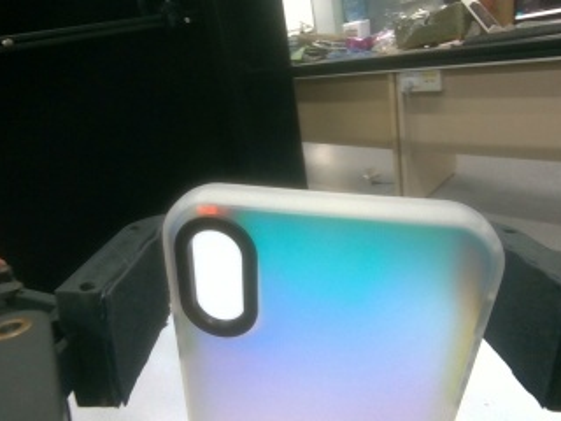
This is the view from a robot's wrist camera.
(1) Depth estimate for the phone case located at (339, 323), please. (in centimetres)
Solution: 8.1
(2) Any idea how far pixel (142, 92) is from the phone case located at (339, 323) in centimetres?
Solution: 139.4
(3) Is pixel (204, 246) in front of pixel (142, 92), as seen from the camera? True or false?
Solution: True.
